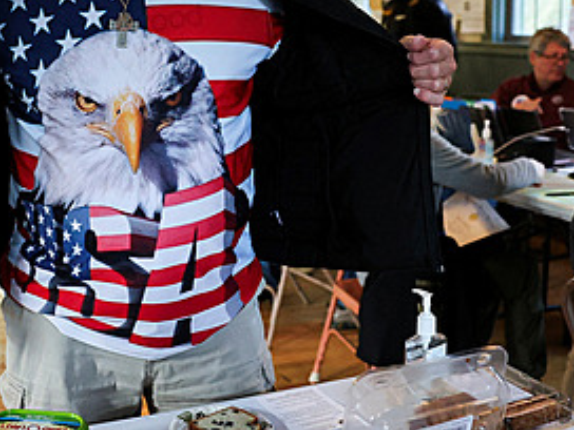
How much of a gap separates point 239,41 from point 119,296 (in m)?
0.47

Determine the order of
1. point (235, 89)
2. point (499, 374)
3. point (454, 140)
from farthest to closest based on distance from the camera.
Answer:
point (454, 140)
point (235, 89)
point (499, 374)

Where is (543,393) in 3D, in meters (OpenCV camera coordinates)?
(0.35, 0.25, 1.36)

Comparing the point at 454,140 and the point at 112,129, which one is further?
the point at 454,140

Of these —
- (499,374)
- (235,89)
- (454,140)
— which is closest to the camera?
(499,374)

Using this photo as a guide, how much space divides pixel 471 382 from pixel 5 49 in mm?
871

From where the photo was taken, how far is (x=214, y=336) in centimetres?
148

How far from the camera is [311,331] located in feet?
13.7

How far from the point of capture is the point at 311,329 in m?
4.19

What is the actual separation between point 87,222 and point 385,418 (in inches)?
21.8

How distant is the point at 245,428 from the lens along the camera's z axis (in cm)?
129

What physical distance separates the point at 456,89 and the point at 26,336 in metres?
7.47

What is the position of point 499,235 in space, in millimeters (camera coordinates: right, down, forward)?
(757, 65, 3410)

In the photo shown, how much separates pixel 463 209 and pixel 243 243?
192 cm

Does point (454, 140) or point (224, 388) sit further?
point (454, 140)

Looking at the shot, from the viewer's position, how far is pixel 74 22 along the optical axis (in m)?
1.40

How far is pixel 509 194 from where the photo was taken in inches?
140

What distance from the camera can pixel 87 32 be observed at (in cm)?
140

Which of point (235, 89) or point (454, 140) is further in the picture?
point (454, 140)

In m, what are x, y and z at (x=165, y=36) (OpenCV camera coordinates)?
(-0.20, -0.29, 1.42)

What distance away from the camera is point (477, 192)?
3.31m

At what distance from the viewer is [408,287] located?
2948mm

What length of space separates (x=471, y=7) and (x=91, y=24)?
6885mm
